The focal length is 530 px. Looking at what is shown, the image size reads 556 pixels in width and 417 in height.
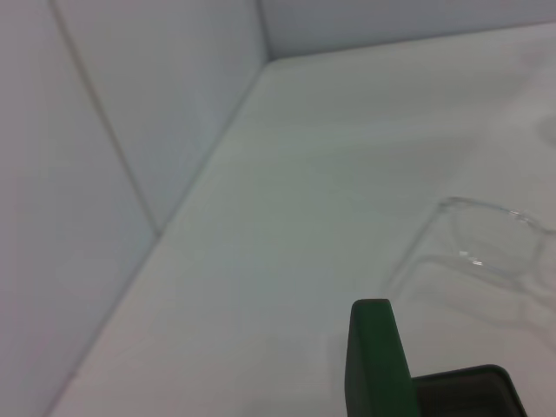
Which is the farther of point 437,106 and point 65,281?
point 437,106

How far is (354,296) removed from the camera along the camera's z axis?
1.243 ft

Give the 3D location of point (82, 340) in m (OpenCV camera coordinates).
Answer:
(-0.136, 0.093, 0.381)

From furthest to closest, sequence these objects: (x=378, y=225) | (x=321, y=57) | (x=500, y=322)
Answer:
(x=321, y=57), (x=378, y=225), (x=500, y=322)

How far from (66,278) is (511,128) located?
1.338ft

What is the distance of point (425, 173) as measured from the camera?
18.63 inches

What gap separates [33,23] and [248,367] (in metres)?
0.255

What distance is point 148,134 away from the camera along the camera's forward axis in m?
0.445

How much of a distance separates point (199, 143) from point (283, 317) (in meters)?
0.229

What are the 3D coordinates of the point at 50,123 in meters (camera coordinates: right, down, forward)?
(-0.141, -0.055, 0.340)

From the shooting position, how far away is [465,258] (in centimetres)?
38.5

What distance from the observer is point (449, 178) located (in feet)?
1.511

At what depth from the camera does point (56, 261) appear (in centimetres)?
35.1

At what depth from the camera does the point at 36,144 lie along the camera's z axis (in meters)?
0.328

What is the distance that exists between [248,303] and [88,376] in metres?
0.122

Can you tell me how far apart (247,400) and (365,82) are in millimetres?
424

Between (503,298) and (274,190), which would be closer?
(503,298)

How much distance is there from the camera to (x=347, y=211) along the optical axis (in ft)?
1.491

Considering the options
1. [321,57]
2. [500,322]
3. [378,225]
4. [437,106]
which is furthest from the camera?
[321,57]

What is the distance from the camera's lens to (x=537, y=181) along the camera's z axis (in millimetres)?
435

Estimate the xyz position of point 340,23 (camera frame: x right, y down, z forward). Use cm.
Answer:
(8.8, -24.1, 68.4)

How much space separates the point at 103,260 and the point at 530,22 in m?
0.576

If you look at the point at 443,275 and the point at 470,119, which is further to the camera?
the point at 470,119
